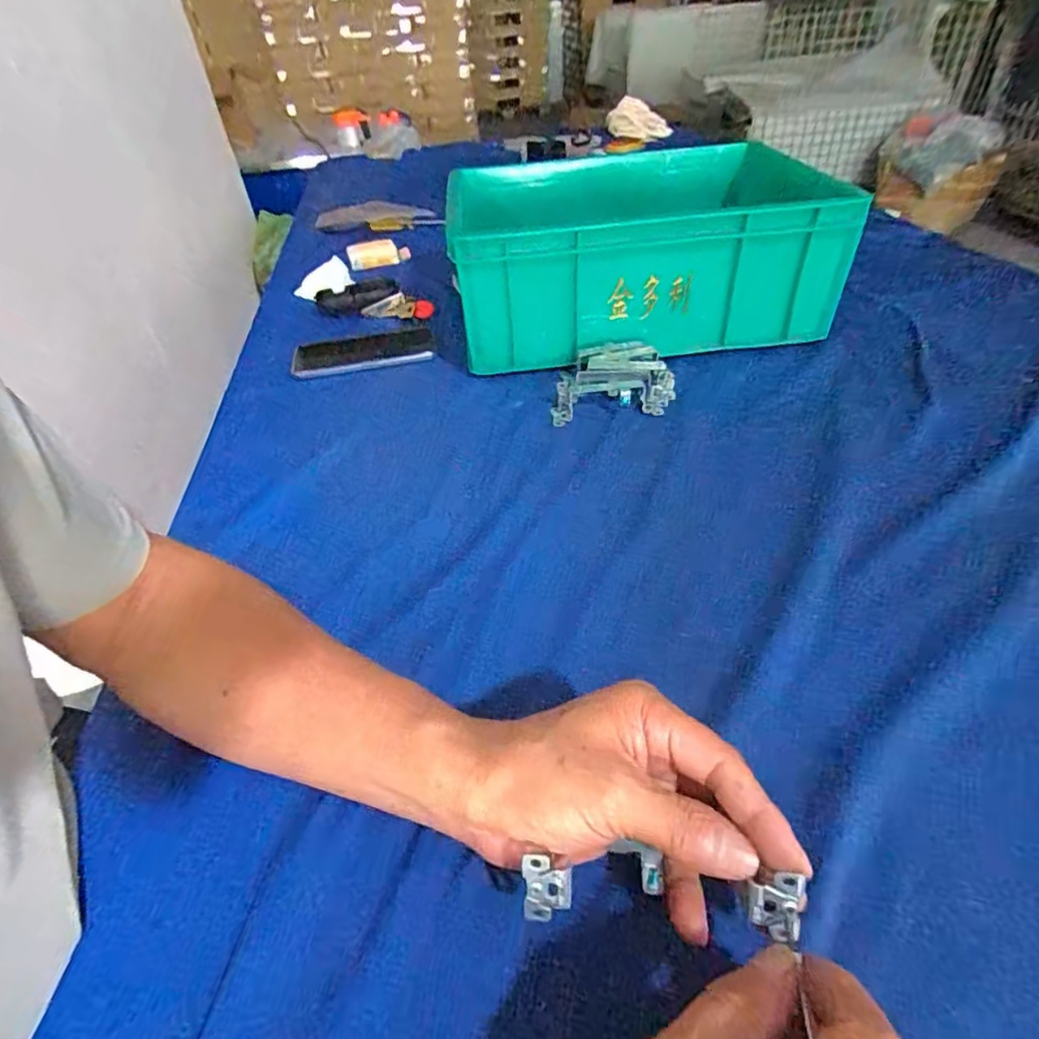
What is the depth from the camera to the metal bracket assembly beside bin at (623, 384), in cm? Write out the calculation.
Edge pixels: (556, 388), (674, 376)
Actual size parallel to the image plane ≈ 12.0 cm
Size in the image = √((674 - 556)² + (388 - 376)²) = 119 px
Focal length ≈ 580 px
Distance = focal length · actual size / size in the image = 580 · 12.0 / 119 = 58.5 cm
